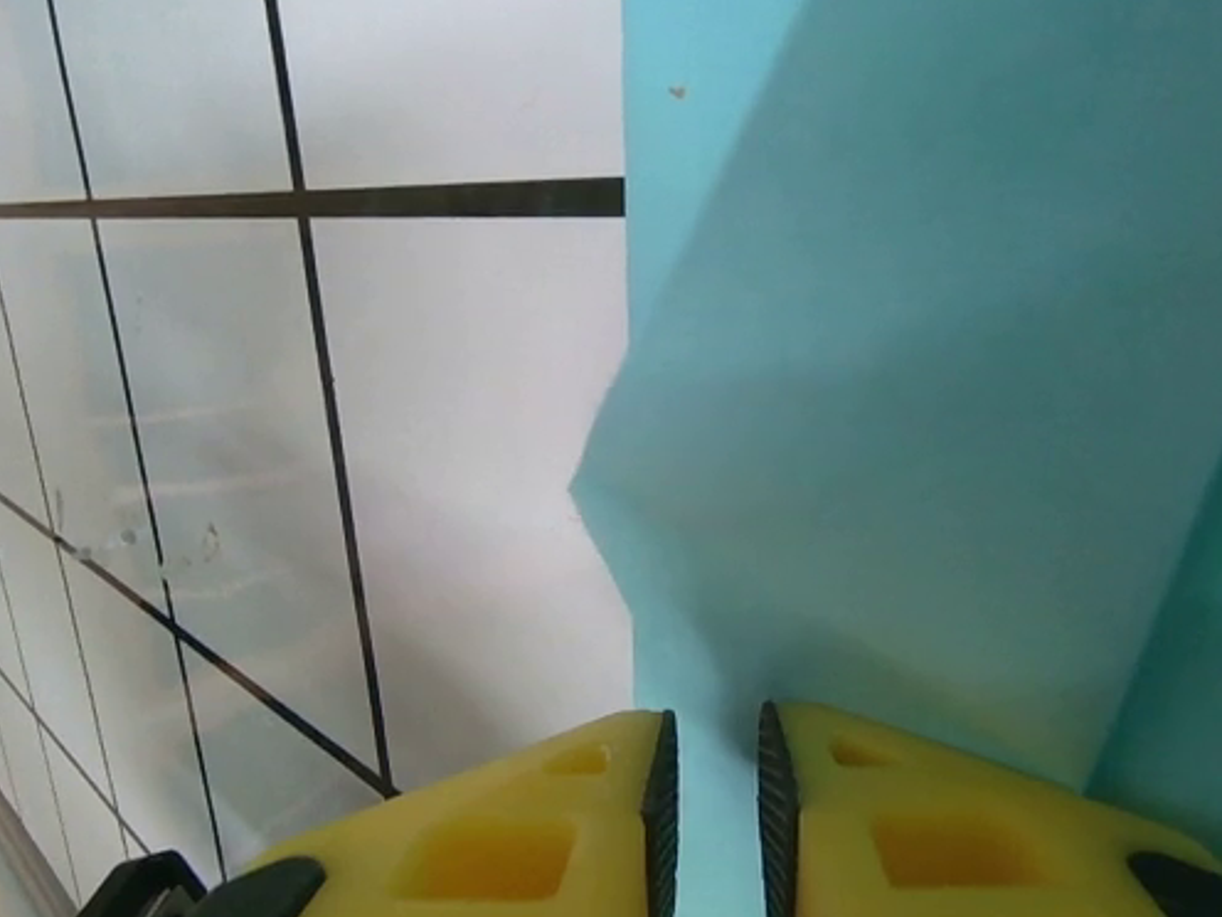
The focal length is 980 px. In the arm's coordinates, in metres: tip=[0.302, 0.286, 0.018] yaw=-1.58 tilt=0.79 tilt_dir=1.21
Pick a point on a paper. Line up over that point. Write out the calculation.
Paper: pixel (1021, 287)
Going straight down, the gripper lands at: (757, 733)
Error right in the image ≈ 0.027 m
Error up in the image ≈ 0.046 m
Image right, in the arm's axes = (cos(yaw), sin(yaw)) = (cos(-1.58), sin(-1.58)) = (-0.009, -1.000)
Image up, in the arm's axes = (-sin(yaw), cos(yaw)) = (1.000, -0.009)
Move = error right · image right + error up · image up = 0.027 · (-0.009, -1.000) + 0.046 · (1.000, -0.009) = (0.046, -0.027) m
Target = tip + move = (0.302, 0.286) + (0.046, -0.027) = (0.348, 0.259) m
Length of the move = √(0.046² + (-0.027)²) = 0.053 m
Lined up already (within 0.02 m)? 0.053 ≥ 0.02, so no
